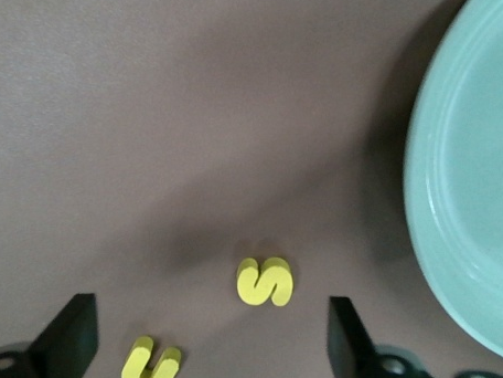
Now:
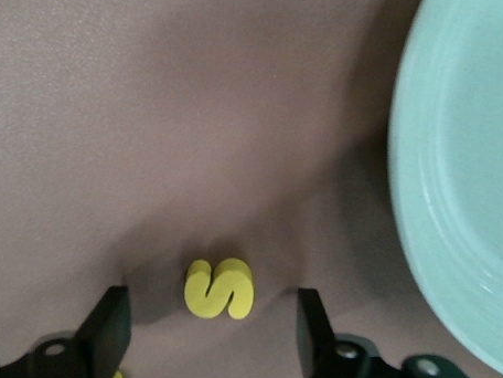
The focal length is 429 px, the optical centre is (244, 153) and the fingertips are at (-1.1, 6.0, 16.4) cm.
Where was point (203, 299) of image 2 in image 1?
[251, 289]
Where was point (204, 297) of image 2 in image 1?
[253, 288]
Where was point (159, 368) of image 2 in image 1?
[212, 345]
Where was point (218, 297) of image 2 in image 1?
[264, 288]
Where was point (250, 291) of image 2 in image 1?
[290, 283]
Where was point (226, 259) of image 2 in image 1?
[269, 256]
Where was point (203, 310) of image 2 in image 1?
[251, 298]
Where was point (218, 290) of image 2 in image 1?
[264, 282]
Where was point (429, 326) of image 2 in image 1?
[435, 315]
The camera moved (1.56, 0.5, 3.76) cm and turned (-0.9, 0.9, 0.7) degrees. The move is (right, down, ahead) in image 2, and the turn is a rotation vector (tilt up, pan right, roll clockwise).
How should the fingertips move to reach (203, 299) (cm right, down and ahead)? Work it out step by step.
Match in image 1: (251, 289)
Lens distortion: small
Without the rotation = (251, 289) rotated by (0.9, -0.9, -0.7) degrees = (246, 282)
Parallax in x = 246 − 203 = 43 px
Pixels from centre = 246 − 244 = 2 px
Depth = (focal length × move right − pixels from centre × move ahead) ÷ parallax = (429 × 1.56 − 2 × 3.76) ÷ 43 = (669.24 − 7.52) ÷ 43 = 661.72 ÷ 43 = 15.4 cm
Right of the camera = (x − centre x) × depth ÷ focal length = (203 − 244) × 15.4 ÷ 429 = -1.5 cm
Down from the camera = (y − centre y) × depth ÷ focal length = (299 − 153) × 15.4 ÷ 429 = 5.2 cm
From the fingertips = (right, down, depth) − fingertips = (-1.5, 5.2, 15.4) − (-1.1, 6.0, 16.4) = (-0.4, -0.8, -1.0) cm
Between the fingers? yes
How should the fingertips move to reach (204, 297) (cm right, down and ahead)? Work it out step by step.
Match in image 1: (253, 288)
Lens distortion: small
Without the rotation = (253, 288) rotated by (0.9, -0.9, -0.7) degrees = (248, 281)
Parallax in x = 248 − 204 = 44 px
Pixels from centre = 248 − 244 = 4 px
Depth = (focal length × move right − pixels from centre × move ahead) ÷ parallax = (429 × 1.56 − 4 × 3.76) ÷ 44 = (669.24 − 15.04) ÷ 44 = 654.2 ÷ 44 = 14.9 cm
Right of the camera = (x − centre x) × depth ÷ focal length = (204 − 244) × 14.9 ÷ 429 = -1.4 cm
Down from the camera = (y − centre y) × depth ÷ focal length = (297 − 153) × 14.9 ÷ 429 = 5.0 cm
From the fingertips = (right, down, depth) − fingertips = (-1.4, 5.0, 14.9) − (-1.1, 6.0, 16.4) = (-0.3, -1.0, -1.5) cm
Between the fingers? maybe
